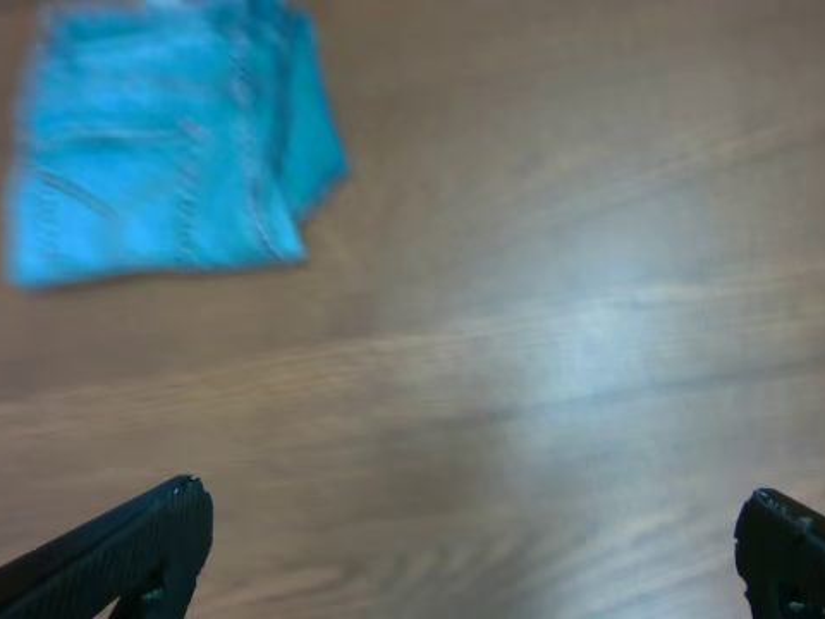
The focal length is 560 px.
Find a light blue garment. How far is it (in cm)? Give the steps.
Pixel: (184, 157)
Edge pixels: (19, 150), (335, 131)
Size in pixels = sqrt((335 - 19)^2 + (150 - 131)^2) = 317 px
Actual size: about 24.8 cm
Depth = focal length * actual size / size in pixels = 560 * 24.8 / 317 = 43.8 cm
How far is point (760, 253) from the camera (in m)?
0.430
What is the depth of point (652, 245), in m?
0.437
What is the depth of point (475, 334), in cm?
43.3
